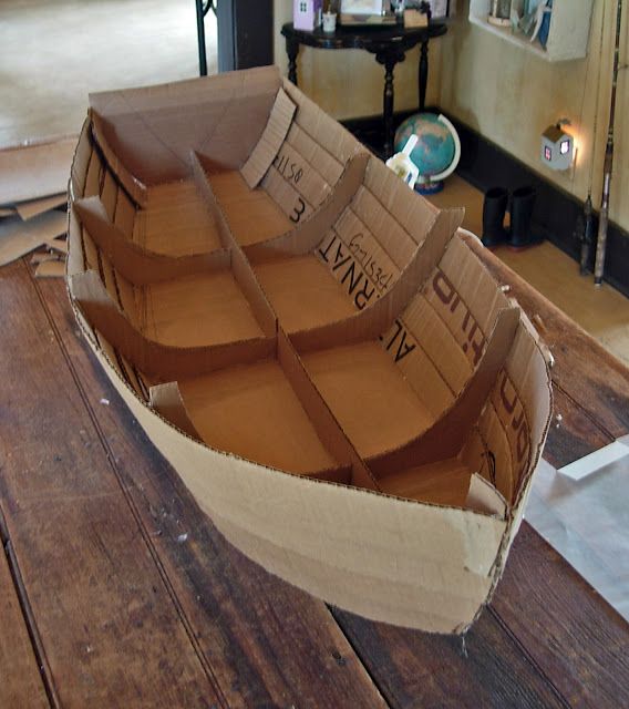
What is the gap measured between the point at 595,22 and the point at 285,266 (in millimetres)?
1823

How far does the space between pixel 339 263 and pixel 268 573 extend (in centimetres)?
90

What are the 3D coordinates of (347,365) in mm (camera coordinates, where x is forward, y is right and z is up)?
(1552, 56, -18)

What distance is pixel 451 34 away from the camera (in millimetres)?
3998

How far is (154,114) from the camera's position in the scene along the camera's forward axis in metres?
2.30

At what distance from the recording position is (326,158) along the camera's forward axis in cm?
205

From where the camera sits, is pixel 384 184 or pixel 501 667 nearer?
pixel 501 667

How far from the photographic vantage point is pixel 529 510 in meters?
1.15

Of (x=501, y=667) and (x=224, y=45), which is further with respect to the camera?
(x=224, y=45)

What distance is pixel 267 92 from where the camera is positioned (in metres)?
2.31

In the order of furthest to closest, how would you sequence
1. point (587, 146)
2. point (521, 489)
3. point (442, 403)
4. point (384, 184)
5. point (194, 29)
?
point (194, 29)
point (587, 146)
point (384, 184)
point (442, 403)
point (521, 489)

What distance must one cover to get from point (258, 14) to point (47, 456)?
2.87 metres

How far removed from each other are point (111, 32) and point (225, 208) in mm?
4093

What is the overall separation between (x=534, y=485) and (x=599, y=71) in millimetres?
2391

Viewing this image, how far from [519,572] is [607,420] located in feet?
1.06

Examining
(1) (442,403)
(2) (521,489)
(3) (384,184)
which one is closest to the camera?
(2) (521,489)

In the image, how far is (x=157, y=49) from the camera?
545 cm

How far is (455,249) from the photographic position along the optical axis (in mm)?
1467

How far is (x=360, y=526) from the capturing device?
900mm

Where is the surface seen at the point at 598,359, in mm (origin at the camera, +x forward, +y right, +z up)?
(1422, 446, -8)

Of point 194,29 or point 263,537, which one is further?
point 194,29

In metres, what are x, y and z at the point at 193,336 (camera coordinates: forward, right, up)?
(1.68, -0.23, 0.03)

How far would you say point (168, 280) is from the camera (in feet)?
6.07
